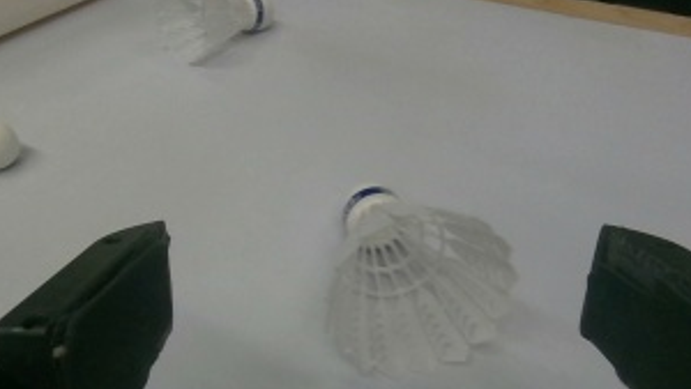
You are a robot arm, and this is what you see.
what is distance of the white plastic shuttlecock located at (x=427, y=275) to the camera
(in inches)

7.7 inches.

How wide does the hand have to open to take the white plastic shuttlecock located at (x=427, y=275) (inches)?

2.6 inches.

